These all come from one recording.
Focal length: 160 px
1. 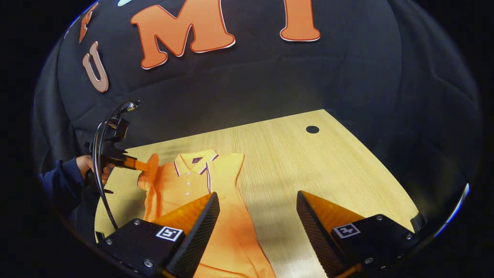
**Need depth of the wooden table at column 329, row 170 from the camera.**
0.380 meters

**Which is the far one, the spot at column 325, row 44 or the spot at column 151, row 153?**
the spot at column 151, row 153

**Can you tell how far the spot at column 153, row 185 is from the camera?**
0.418 meters

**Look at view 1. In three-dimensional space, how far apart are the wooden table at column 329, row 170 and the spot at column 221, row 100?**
0.465 meters

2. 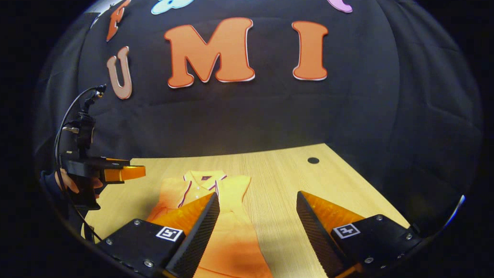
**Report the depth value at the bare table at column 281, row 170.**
0.577 meters

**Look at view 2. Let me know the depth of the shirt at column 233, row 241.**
0.291 meters

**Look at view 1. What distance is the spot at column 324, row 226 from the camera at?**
0.078 meters

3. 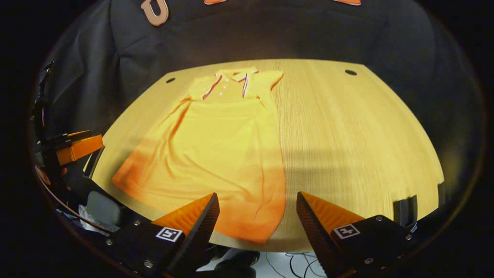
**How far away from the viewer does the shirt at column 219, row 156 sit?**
0.279 meters

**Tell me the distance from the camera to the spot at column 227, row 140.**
0.304 meters

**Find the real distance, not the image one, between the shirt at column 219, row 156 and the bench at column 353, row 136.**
0.266 meters

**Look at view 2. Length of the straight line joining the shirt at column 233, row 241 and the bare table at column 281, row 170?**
0.361 meters

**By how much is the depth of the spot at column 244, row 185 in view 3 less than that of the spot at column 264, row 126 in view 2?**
0.432 meters

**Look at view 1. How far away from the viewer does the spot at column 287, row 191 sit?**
0.359 meters

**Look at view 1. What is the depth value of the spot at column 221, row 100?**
0.570 meters

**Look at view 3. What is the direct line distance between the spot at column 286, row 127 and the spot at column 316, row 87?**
0.220 meters

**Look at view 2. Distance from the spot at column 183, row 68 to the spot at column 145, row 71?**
0.192 meters

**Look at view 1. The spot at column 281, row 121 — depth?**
0.648 meters

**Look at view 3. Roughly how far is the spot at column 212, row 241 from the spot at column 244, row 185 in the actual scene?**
0.114 meters

